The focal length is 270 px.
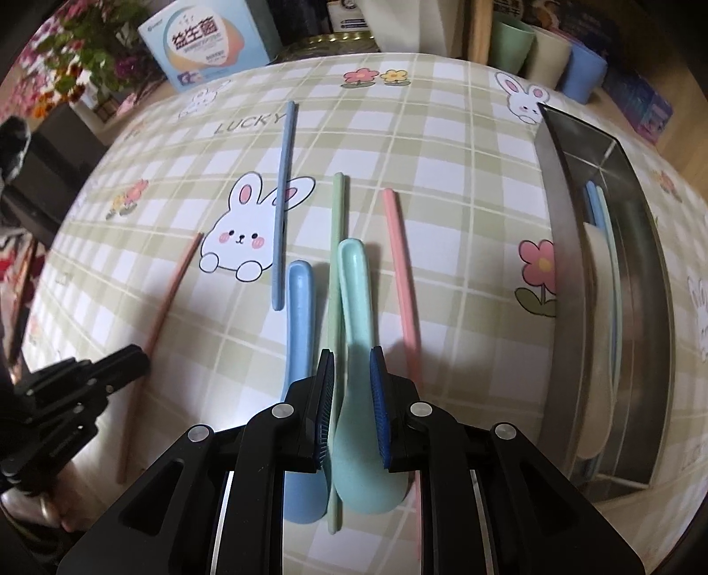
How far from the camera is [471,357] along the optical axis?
0.437 feet

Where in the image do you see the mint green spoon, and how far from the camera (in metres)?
[354,309], 0.148 metres

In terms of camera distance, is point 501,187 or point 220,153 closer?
point 501,187

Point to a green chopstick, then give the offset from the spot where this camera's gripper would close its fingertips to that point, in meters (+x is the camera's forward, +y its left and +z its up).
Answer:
(336, 247), offset (0.038, 0.009, 0.065)

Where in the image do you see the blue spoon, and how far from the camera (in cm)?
[298, 309], 14.8 cm

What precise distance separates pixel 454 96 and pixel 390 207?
0.18 m

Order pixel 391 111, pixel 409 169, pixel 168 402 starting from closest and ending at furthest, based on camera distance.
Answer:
pixel 168 402 < pixel 409 169 < pixel 391 111

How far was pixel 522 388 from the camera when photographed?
122 mm

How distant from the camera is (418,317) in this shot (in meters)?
0.14

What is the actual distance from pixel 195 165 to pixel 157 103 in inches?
16.35

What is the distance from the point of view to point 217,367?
0.15 m

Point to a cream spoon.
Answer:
(602, 336)

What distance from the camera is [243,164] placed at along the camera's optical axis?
21.3 centimetres

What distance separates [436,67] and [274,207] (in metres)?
0.26

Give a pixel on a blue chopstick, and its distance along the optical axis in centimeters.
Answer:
(281, 208), 18.2 centimeters

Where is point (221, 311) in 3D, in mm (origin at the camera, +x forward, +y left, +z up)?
(164, 83, -11)

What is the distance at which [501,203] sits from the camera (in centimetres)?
16.2

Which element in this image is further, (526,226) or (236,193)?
(236,193)

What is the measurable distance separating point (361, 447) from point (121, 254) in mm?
283

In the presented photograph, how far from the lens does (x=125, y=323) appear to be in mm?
177

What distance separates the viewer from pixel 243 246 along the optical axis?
0.589 ft

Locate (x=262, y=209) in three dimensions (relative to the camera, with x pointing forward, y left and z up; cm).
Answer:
(18.9, 6.4, 6.2)

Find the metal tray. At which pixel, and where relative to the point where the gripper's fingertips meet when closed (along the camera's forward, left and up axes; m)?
(557, 186), offset (0.005, -0.139, 0.109)
